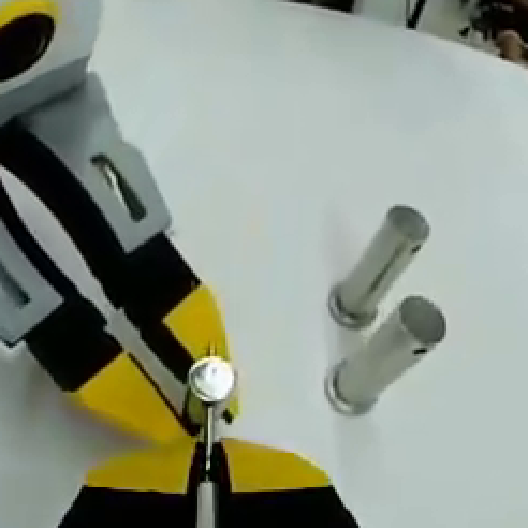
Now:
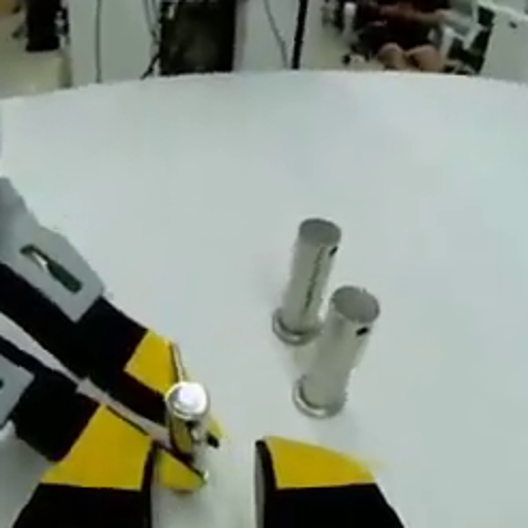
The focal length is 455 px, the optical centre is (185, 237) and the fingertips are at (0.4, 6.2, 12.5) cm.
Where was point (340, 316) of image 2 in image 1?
[402, 327]
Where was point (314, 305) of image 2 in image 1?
[377, 294]
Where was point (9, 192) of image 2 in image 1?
[97, 90]
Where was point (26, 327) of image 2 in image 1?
[77, 244]
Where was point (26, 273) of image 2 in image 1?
[91, 186]
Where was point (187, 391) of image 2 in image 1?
[215, 371]
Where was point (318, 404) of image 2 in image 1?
[347, 398]
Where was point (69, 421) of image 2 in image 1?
[88, 357]
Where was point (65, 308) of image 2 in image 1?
[121, 235]
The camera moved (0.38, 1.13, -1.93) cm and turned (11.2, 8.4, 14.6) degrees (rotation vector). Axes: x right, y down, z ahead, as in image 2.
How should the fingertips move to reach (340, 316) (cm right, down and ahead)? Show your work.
Match in image 1: (402, 327)
Lens distortion: significant, but it mostly cancels in the depth
Without the rotation = (402, 327) rotated by (-11.2, -8.4, -14.6) degrees = (359, 365)
Parallax in y = 365 − 316 = 49 px
Pixels from centre = 365 − 237 = 128 px
Depth = (focal length × move down − pixels from centre × move ahead) / parallax = (455 × 1.13 − 128 × (-1.93)) / 49 = (514.15 − (-247.04)) / 49 = 761.19 / 49 = 15.5 cm
Right of the camera ≈ 5.5 cm
Down from the camera ≈ 2.9 cm
From the fingertips = (right, down, depth) − fingertips = (5.5, 2.9, 15.5) − (0.4, 6.2, 12.5) = (5.1, -3.3, 3.0) cm
Between the fingers? no
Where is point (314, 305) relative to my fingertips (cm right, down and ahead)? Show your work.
Match in image 1: (377, 294)
Lens distortion: too large to triangulate
Depth ≈ 21.3 cm
Right of the camera ≈ 6.3 cm
Down from the camera ≈ 3.3 cm
From the fingertips = (right, down, depth) − fingertips = (6.3, 3.3, 21.3) − (0.4, 6.2, 12.5) = (5.9, -2.9, 8.8) cm
Between the fingers? no
